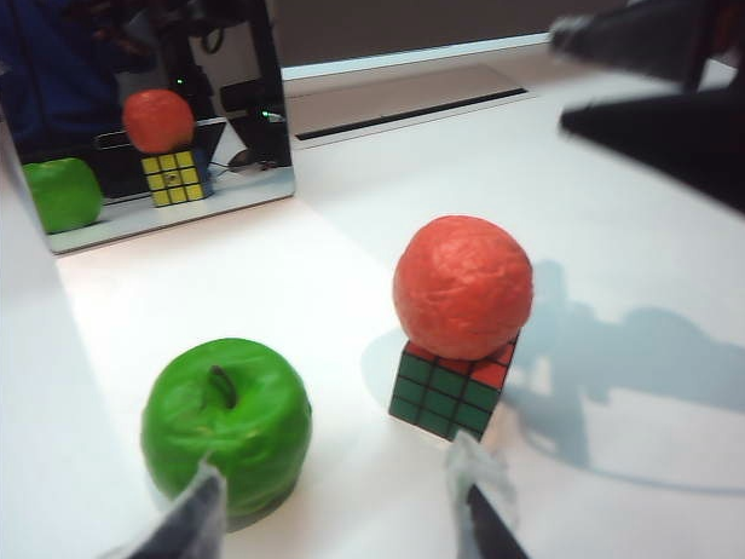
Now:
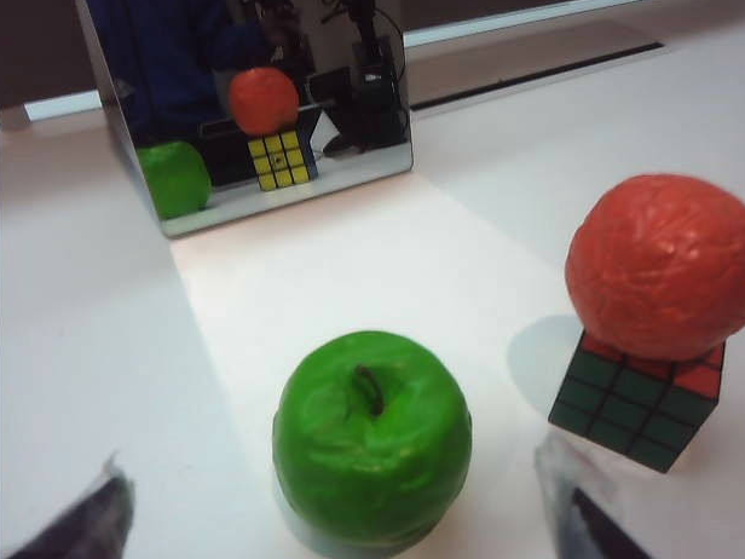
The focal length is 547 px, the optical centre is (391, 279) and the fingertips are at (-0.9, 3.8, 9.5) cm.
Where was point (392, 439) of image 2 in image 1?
[239, 425]
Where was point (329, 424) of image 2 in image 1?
[186, 414]
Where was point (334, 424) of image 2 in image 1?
[190, 414]
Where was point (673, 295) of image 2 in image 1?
[455, 309]
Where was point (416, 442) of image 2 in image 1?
[259, 426]
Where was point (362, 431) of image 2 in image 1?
[213, 418]
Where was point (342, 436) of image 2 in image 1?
[197, 423]
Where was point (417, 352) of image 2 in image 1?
[268, 356]
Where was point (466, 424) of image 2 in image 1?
[305, 411]
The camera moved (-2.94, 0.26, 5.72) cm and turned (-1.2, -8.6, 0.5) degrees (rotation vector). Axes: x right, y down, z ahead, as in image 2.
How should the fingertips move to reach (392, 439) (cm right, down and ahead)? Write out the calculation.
In image 1: (239, 425)
Lens distortion: small
Corrected for the turn = (239, 425) rotated by (1.2, 8.6, -0.5) degrees = (326, 410)
Parallax in x = 326 - 392 = -66 px
Pixels from centre = 326 - 391 = -65 px
Depth = (focal length · move right - pixels from centre · move ahead) / parallax = (547 · (-2.94) - (-65) · 5.72) / (-66) = (-1608.18 - (-371.8)) / (-66) = -1236.38 / (-66) = 18.7 cm
Right of the camera = (x - centre x) · depth / focal length = (392 - 391) · 18.7 / 547 = 0.0 cm
Down from the camera = (y - centre y) · depth / focal length = (439 - 279) · 18.7 / 547 = 5.5 cm
From the fingertips = (right, down, depth) - fingertips = (0.0, 5.5, 18.7) - (-0.9, 3.8, 9.5) = (0.9, 1.7, 9.2) cm
If I closed now, would that point be between the fingertips? no
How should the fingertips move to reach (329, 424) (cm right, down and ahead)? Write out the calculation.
In image 1: (186, 414)
Lens distortion: small
Corrected for the turn = (186, 414) rotated by (1.2, 8.6, -0.5) degrees = (277, 398)
Parallax in x = 277 - 329 = -52 px
Pixels from centre = 277 - 391 = -114 px
Depth = (focal length · move right - pixels from centre · move ahead) / parallax = (547 · (-2.94) - (-114) · 5.72) / (-52) = (-1608.18 - (-652.08)) / (-52) = -956.1 / (-52) = 18.4 cm
Right of the camera = (x - centre x) · depth / focal length = (329 - 391) · 18.4 / 547 = -2.1 cm
Down from the camera = (y - centre y) · depth / focal length = (424 - 279) · 18.4 / 547 = 4.9 cm
From the fingertips = (right, down, depth) - fingertips = (-2.1, 4.9, 18.4) - (-0.9, 3.8, 9.5) = (-1.2, 1.1, 8.9) cm
If I closed now, would that point be between the fingertips? no
